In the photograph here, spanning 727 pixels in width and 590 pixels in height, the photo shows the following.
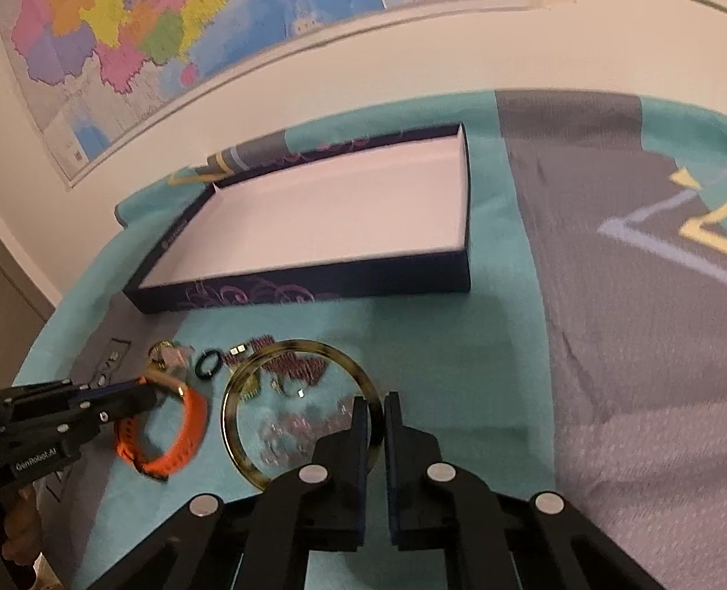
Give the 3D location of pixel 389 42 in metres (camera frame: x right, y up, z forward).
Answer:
(0.026, 0.278, 0.309)

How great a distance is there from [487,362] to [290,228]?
0.676 feet

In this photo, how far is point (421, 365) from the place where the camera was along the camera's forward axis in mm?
162

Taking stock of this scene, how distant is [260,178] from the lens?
1.219ft

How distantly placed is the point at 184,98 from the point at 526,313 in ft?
1.683

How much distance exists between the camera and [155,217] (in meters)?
0.509

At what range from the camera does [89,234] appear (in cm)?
70.3

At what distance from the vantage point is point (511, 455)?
0.384ft

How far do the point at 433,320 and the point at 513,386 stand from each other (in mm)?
56

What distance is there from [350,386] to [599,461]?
4.69 inches

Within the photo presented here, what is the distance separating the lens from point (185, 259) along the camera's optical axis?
1.073ft

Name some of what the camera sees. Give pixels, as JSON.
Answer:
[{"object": "mottled tan round bangle", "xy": [234, 399]}]

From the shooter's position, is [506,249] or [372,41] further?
[372,41]

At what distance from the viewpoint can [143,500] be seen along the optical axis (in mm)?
148

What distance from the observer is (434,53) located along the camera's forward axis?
30.6 cm

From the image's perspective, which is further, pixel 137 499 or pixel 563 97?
pixel 563 97

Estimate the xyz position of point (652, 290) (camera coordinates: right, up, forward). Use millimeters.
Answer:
(158, 6, 143)

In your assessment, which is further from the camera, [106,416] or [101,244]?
[101,244]
